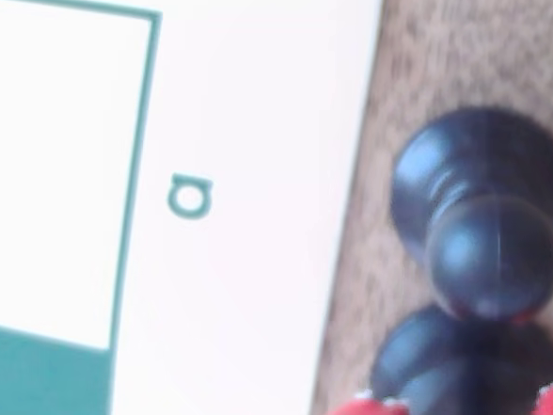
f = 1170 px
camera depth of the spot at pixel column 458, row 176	10.7 centimeters
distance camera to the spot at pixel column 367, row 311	12.2 centimeters
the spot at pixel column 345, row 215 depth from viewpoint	12.0 centimeters
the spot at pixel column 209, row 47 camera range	11.7 centimeters
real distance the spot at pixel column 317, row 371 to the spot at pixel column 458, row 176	3.0 centimeters
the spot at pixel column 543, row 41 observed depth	11.3 centimeters
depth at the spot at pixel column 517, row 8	11.3 centimeters
